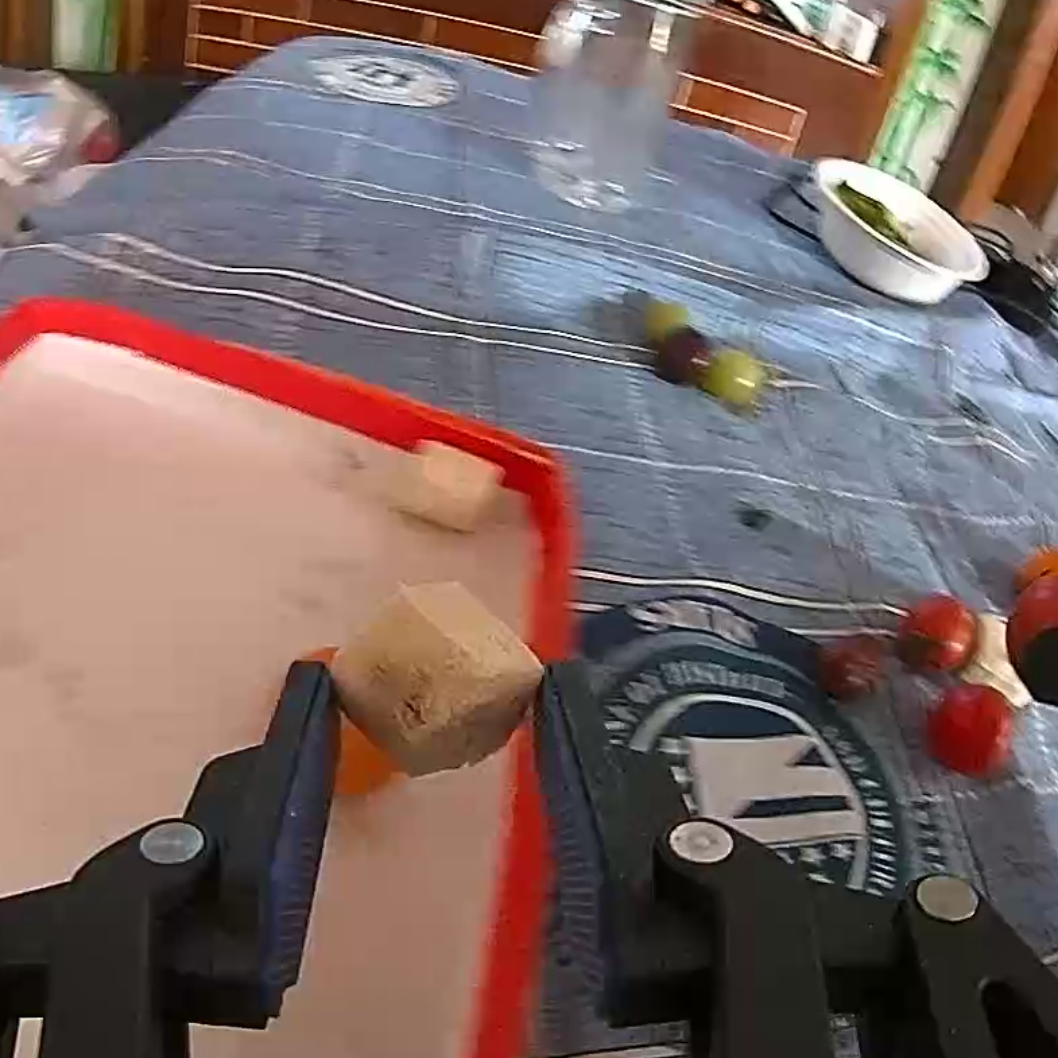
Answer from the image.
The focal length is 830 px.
Question: Trimming the picture from its right side, which would disappear sooner: the dark red fruit located at x=972, y=720 or the pale chunk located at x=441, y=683?
Answer: the dark red fruit

Question: If a cord tied at the lens exactly reached the pale chunk, would it be too short for the dark red fruit located at x=972, y=720?
Answer: yes

Question: If a detector's box slid from the dark red fruit located at x=972, y=720 onto the pale chunk by mistake, did it slide right or left?
Answer: left

Question: In a depth image where larger numbers mean farther from the camera, which would have the larger value, the pale chunk or the dark red fruit located at x=972, y=720?
Answer: the dark red fruit

